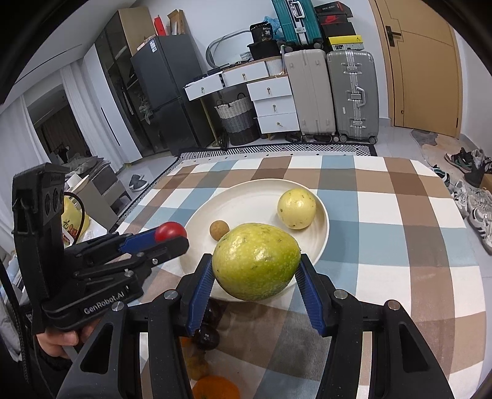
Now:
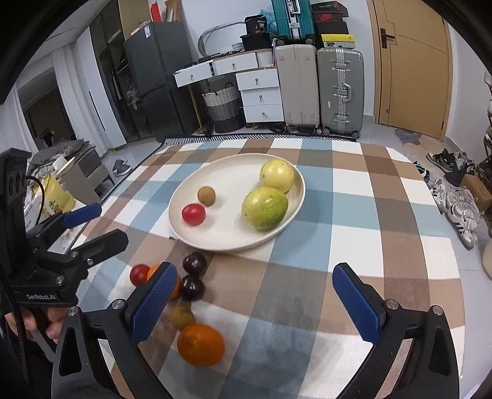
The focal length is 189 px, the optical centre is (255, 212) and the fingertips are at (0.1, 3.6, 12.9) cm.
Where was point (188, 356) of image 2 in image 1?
out of view
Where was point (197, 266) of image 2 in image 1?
[211, 314]
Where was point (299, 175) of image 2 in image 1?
[321, 204]
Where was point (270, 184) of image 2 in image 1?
[289, 219]
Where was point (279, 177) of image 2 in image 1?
[299, 211]
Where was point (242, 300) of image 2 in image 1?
[259, 350]
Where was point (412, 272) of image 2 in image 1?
[439, 312]
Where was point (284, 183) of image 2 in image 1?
[305, 218]
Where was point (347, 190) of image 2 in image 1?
[374, 218]
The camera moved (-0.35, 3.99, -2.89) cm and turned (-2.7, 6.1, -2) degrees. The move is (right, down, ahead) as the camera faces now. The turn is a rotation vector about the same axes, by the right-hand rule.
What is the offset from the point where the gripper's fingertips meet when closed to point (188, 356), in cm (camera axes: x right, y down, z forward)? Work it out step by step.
Same point in image 1: out of view, so can't triangulate
Depth by eye ≈ 12.5 cm
Right of the camera ≈ -6.0 cm
Down from the camera ≈ 13.0 cm
From the fingertips = (right, down, depth) - fingertips = (-6.0, 13.0, 12.5) - (0.1, 3.6, 12.9) = (-6.1, 9.4, -0.4) cm
Between the fingers? no
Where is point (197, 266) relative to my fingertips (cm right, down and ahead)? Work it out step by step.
Same point in image 1: (211, 314)
Lens distortion: too large to triangulate
Depth by eye ≈ 21.2 cm
Right of the camera ≈ -6.9 cm
Down from the camera ≈ 6.5 cm
From the fingertips = (right, down, depth) - fingertips = (-6.9, 6.5, 21.2) - (0.1, 3.6, 12.9) = (-7.0, 2.9, 8.3) cm
Between the fingers? no
